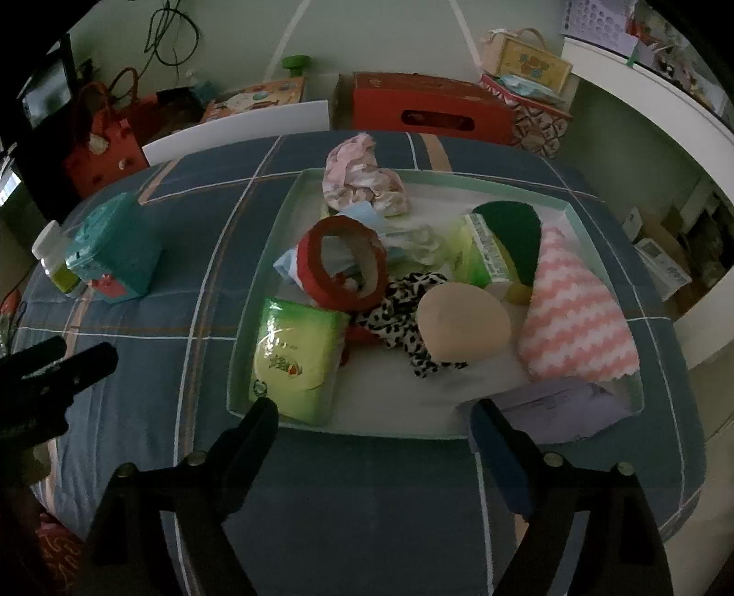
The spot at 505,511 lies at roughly 13.4 cm from the camera.
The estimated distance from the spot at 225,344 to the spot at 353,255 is 11.3 cm.
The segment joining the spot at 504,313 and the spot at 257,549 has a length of 20.1 cm.
